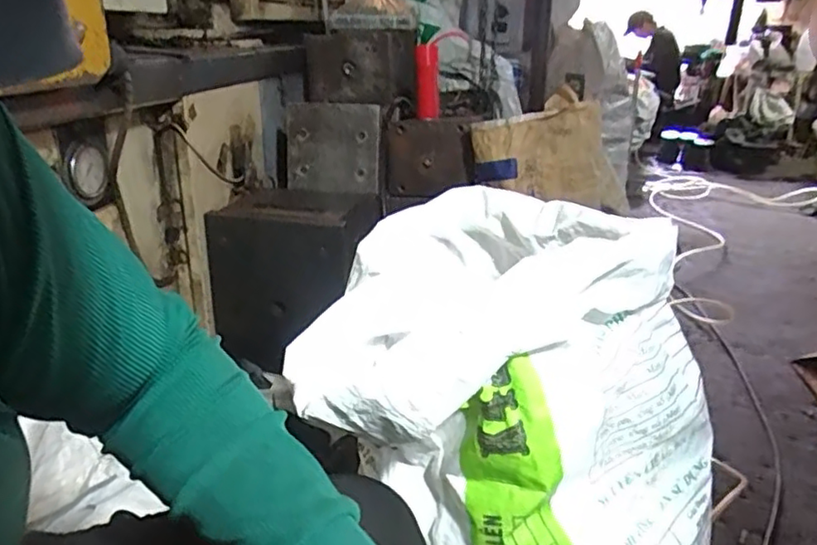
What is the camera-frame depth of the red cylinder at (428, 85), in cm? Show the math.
Edges: (426, 43), (428, 120)
Physical size across the line of sight ≈ 21.7 cm
Size in pixels = √((428 − 426)² + (120 − 43)²) = 77 px
Focal length ≈ 620 px
Depth = focal length × physical size / size in pixels = 620 × 21.7 / 77 = 174.7 cm
